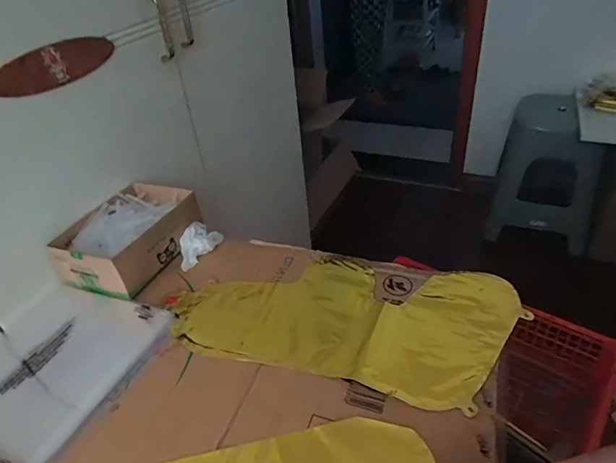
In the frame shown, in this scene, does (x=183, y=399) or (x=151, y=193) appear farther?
(x=151, y=193)

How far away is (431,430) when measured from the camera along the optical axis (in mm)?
416

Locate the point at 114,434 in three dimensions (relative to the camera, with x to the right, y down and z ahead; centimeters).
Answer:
(-19.2, 20.1, 43.2)

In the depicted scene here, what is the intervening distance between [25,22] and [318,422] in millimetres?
804

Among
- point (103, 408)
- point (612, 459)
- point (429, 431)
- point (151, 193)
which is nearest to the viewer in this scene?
point (612, 459)

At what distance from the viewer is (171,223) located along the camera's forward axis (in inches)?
25.42

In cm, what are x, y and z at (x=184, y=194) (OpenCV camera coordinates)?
(-19.5, -5.9, 68.7)

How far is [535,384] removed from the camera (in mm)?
855

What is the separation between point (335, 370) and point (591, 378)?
2.051ft

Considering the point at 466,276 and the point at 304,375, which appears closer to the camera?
the point at 304,375

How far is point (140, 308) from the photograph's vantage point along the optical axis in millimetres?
569

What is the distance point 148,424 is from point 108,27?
26.80 inches

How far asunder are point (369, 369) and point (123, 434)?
0.258 m

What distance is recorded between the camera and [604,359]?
31.67 inches

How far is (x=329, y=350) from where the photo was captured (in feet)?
1.592

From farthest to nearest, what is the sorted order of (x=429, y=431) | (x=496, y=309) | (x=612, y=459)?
(x=496, y=309), (x=429, y=431), (x=612, y=459)

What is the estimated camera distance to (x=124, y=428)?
0.436 metres

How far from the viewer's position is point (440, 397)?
442mm

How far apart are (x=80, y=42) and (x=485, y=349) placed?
2.161 feet

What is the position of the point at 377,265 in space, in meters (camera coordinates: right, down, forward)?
(0.097, 0.048, 0.605)

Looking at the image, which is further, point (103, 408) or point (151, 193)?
point (151, 193)

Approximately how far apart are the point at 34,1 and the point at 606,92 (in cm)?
192.6

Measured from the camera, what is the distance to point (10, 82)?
51.9 cm
